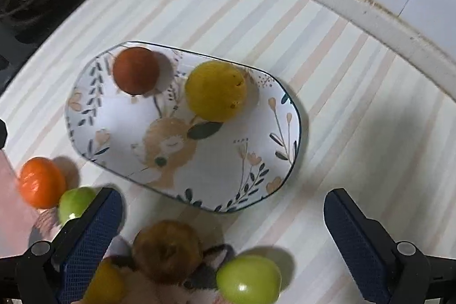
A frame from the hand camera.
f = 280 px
Which side of the green fruit located at [77, 202], left or right, should a spoon go if it must sit between the green fruit located at [77, 202] and the brown fruit located at [169, 250] in the picture? -> Right
If you read the photo like a line of English text, does the green fruit located at [77, 202] come after or before the middle? -> Before
A tool is carried from the brown-orange fruit located at [136, 71] straight over to the yellow fruit located at [215, 91]. Does it head right or left in the picture? -> Right
